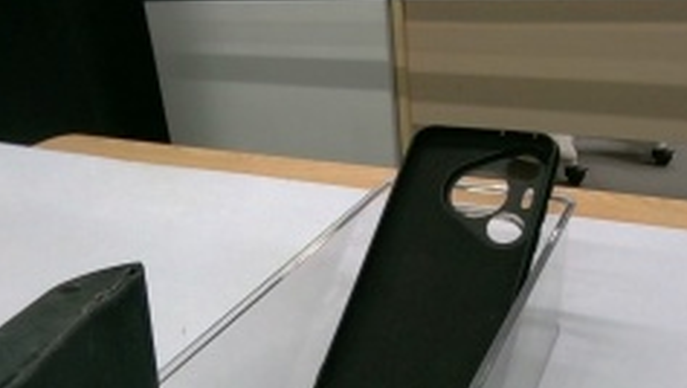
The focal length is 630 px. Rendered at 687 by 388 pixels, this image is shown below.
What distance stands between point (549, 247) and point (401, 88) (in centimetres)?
139.4

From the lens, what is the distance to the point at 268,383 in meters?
0.256

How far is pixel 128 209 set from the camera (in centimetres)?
52.5

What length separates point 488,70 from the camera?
1493mm

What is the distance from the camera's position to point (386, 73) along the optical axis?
1.600 metres

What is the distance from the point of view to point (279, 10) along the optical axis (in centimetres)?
166.0

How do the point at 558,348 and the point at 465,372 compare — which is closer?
the point at 465,372

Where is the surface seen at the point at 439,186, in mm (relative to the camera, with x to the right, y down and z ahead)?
(49, -3, 318)

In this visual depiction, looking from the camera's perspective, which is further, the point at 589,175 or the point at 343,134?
the point at 589,175

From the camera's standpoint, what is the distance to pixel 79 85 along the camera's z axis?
5.232ft

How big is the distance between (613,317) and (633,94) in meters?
1.182

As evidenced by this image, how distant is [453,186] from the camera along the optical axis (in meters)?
0.324

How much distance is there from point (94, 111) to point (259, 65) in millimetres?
438

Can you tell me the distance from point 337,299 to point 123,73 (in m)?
1.487

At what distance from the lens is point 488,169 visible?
1.043 feet

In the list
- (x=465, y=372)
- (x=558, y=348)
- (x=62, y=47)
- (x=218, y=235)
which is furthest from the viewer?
(x=62, y=47)

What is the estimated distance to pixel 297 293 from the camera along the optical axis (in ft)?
0.874

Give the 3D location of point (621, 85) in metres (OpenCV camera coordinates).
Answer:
(0.612, -0.239, 1.360)

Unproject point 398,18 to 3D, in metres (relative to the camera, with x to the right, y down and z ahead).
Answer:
(0.136, -0.420, 1.549)

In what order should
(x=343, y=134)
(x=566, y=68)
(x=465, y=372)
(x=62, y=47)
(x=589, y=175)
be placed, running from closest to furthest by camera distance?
(x=465, y=372)
(x=566, y=68)
(x=62, y=47)
(x=343, y=134)
(x=589, y=175)

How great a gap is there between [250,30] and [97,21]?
374mm

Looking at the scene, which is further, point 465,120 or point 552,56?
point 465,120

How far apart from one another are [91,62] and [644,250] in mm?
1491
